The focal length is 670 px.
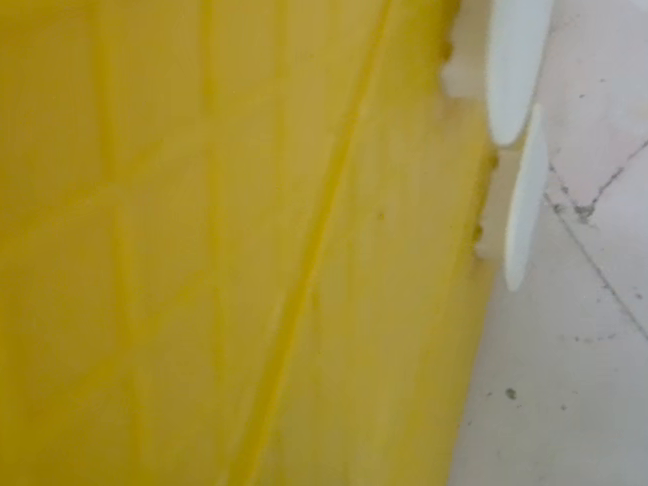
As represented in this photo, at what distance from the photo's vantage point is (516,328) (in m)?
0.21

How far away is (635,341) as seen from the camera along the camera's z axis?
20.2 cm

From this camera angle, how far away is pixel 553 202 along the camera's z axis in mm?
217

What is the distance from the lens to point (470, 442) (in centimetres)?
20.2

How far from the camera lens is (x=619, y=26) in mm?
230

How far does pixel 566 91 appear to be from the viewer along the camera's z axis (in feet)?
0.74

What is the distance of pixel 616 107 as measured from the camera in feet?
0.73

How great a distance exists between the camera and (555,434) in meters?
0.20
